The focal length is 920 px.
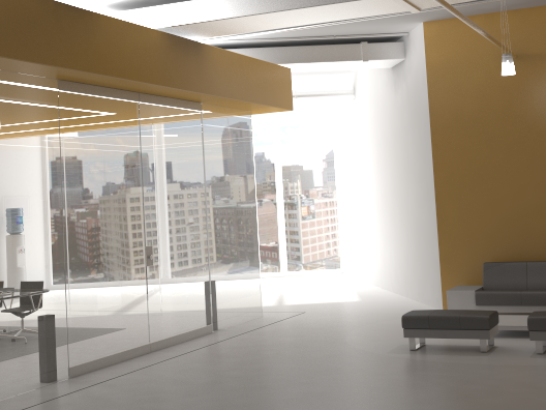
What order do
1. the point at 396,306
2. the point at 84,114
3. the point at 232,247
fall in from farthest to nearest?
the point at 396,306 → the point at 232,247 → the point at 84,114

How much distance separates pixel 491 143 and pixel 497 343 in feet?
12.8

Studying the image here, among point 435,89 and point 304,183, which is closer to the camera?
point 435,89

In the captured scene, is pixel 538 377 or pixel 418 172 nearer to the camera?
pixel 538 377

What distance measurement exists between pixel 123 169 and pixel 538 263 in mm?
6219

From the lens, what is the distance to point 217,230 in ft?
44.1

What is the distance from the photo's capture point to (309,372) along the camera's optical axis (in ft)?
32.3

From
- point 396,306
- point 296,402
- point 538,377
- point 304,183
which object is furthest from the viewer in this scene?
point 304,183

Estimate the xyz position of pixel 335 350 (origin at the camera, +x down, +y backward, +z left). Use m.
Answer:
(1.72, -11.19, -0.74)

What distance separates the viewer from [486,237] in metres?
14.2

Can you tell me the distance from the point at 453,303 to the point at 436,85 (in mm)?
3419

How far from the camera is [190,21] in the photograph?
11.2m

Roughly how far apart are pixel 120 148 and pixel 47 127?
1.48 metres

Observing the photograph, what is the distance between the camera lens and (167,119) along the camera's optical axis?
40.2ft

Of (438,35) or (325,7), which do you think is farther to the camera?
(438,35)

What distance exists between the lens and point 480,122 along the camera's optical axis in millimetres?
14162

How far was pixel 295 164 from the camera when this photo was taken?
2238 centimetres

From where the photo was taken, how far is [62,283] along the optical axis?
392 inches

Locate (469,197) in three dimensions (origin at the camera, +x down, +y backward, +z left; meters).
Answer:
(-0.13, -14.26, -2.99)

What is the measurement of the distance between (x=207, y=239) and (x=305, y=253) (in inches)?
371

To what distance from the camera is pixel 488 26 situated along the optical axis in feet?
46.1

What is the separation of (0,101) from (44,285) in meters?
2.01

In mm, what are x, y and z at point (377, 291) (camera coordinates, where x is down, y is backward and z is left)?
(1639, -17924, -1996)
